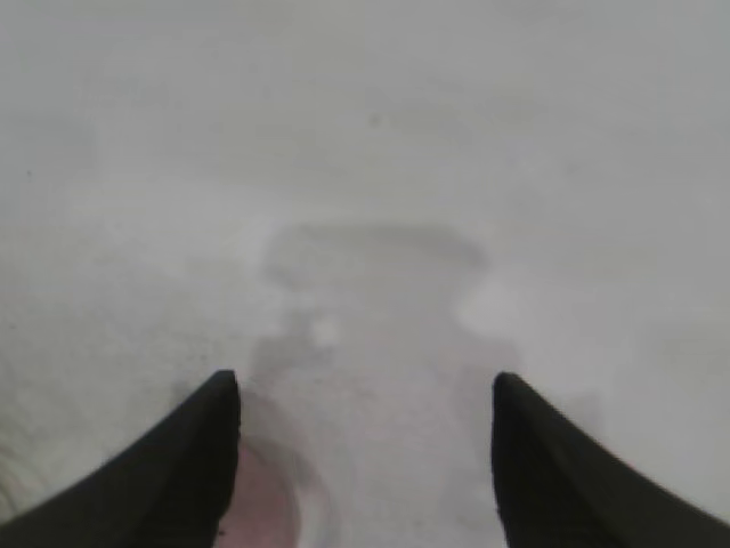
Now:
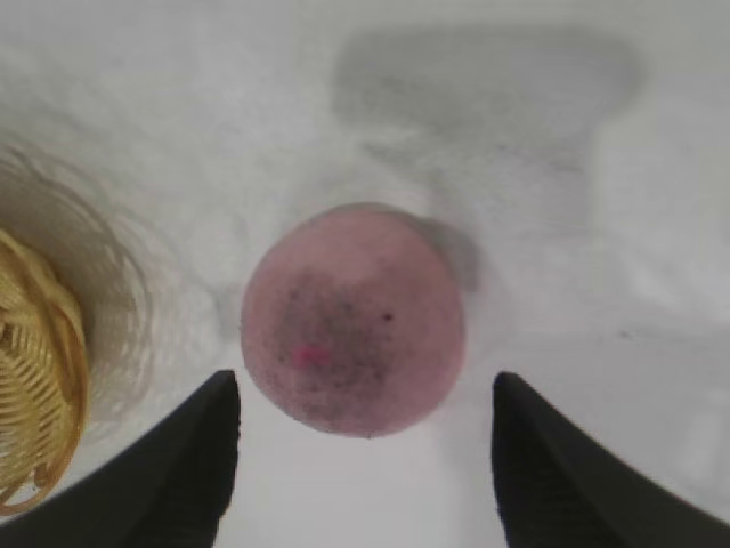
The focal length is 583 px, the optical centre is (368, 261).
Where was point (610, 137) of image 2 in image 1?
[382, 357]
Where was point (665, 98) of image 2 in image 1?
[414, 329]
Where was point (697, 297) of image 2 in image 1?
[461, 474]
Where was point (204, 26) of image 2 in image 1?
[67, 289]
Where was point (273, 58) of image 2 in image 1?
[124, 311]
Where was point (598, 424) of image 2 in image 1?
out of view
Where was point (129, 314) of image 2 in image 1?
out of view
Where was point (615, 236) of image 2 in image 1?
[397, 431]
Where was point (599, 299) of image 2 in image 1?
[393, 484]
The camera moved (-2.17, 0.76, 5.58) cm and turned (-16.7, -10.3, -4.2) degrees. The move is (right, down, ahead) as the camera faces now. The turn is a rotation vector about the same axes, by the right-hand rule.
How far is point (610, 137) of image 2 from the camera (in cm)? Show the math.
In image 1: (382, 357)
Lens distortion: small
With the camera's turn undone = (382, 357) rotated by (16.7, 10.3, 4.2) degrees = (488, 190)
Disparity in x = 488 − 610 = -122 px
Pixels from centre = 488 − 368 = 120 px
Depth = (focal length × move right − pixels from centre × move ahead) ÷ disparity = (583 × (-2.17) − 120 × 5.58) ÷ (-122) = (-1265.11 − 669.6) ÷ (-122) = -1934.71 ÷ (-122) = 15.9 cm
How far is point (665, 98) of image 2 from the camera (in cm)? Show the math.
In image 1: (414, 329)
Lens distortion: small
With the camera's turn undone = (414, 329) rotated by (16.7, 10.3, 4.2) degrees = (525, 164)
Disparity in x = 525 − 665 = -140 px
Pixels from centre = 525 − 368 = 157 px
Depth = (focal length × move right − pixels from centre × move ahead) ÷ disparity = (583 × (-2.17) − 157 × 5.58) ÷ (-140) = (-1265.11 − 876.06) ÷ (-140) = -2141.17 ÷ (-140) = 15.3 cm
